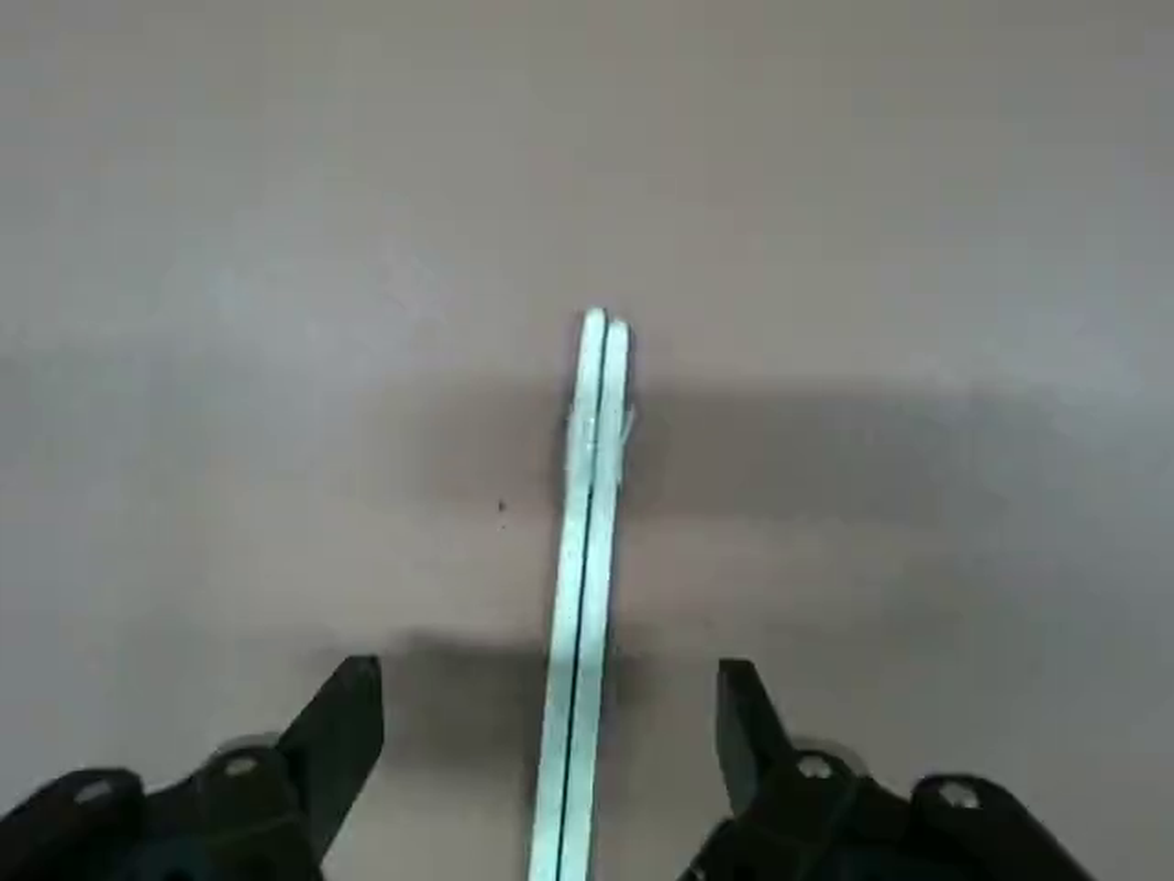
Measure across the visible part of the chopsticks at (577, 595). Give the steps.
Real size ~ 1.3 cm
Edges: (555, 593), (610, 598)
Apparent size = sqrt((610 - 555)**2 + (598 - 593)**2) = 55 px
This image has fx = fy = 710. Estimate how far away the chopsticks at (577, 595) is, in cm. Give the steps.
Depth = focal length * real size / apparent size = 710 * 1.3 / 55 = 16.8 cm
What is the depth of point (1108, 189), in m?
0.169
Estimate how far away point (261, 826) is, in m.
0.081
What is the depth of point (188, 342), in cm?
16.3
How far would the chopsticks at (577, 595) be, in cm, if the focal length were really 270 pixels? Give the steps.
Depth = focal length * real size / apparent size = 270 * 1.3 / 55 = 6.4 cm
